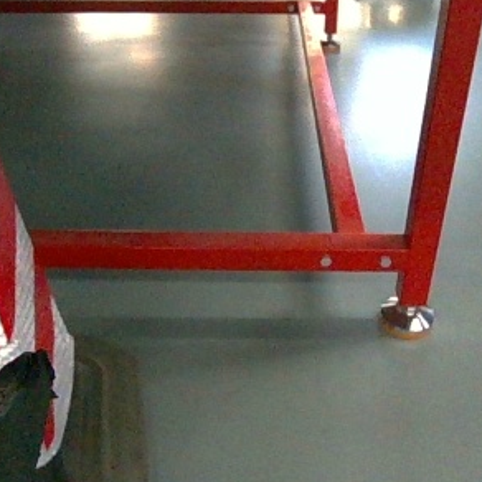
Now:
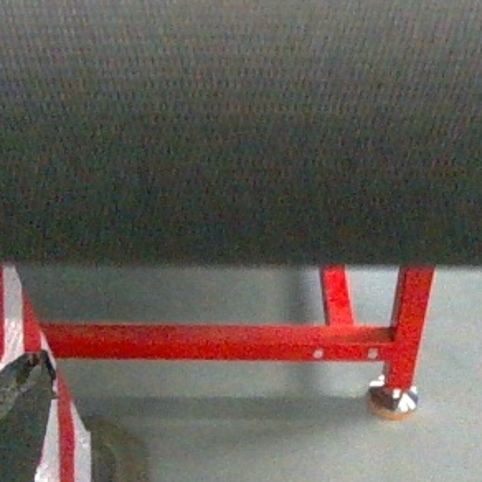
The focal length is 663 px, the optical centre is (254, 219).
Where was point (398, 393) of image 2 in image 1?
[412, 311]
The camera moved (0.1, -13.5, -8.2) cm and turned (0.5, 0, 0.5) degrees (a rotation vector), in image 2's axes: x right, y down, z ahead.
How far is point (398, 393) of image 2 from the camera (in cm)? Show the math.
Same point in image 1: (412, 311)
Lens distortion: small
Without the rotation = (412, 311) rotated by (-0.5, 0, -0.5) degrees = (413, 316)
Disparity in y = 316 - 393 = -77 px
Pixels from centre = 316 - 219 = 97 px
Depth = (focal length × move down - pixels from centre × move ahead) / disparity = (663 × (-13.5) - 97 × (-8.2)) / (-77) = (-8950.5 - (-795.4)) / (-77) = -8155.1 / (-77) = 105.9 cm
